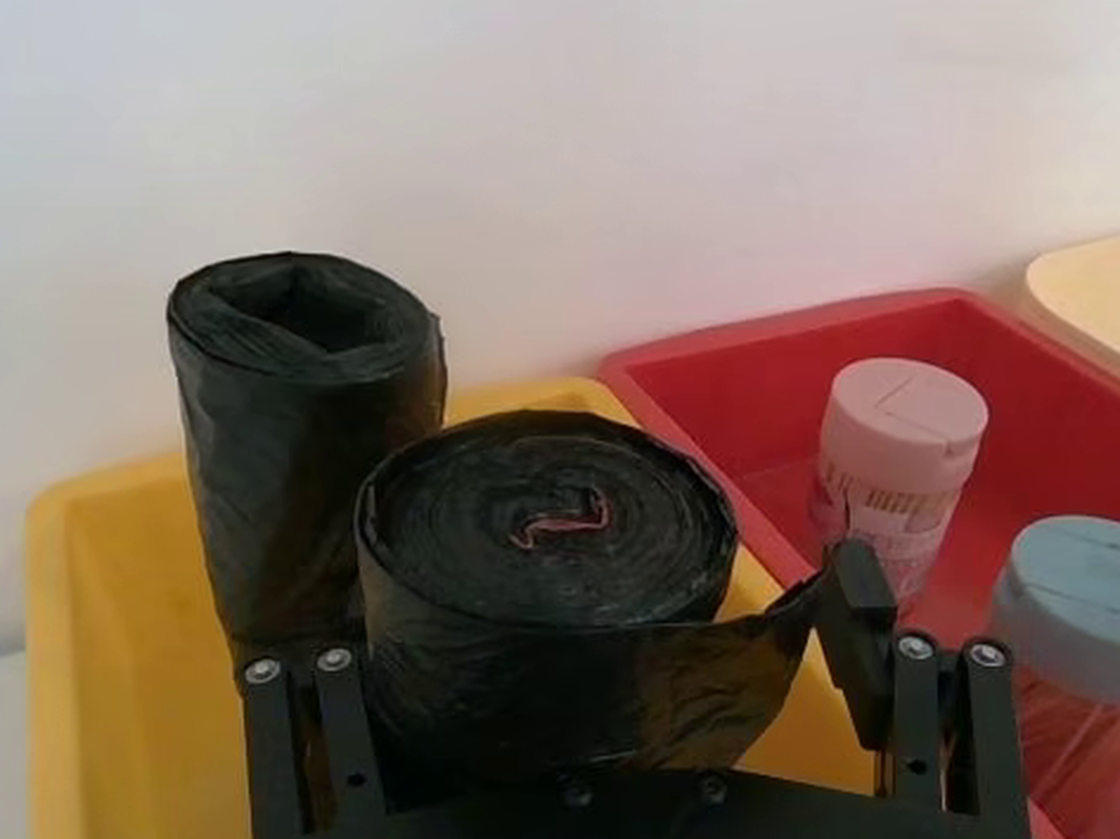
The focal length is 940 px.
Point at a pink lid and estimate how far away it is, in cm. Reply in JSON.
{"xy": [908, 420], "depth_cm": 30.3}
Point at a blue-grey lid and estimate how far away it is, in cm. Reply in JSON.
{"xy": [1106, 610], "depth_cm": 23.3}
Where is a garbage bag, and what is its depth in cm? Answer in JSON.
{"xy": [306, 359], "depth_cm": 15.8}
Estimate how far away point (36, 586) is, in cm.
23.7
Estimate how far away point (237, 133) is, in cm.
24.6
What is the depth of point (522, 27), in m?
0.268
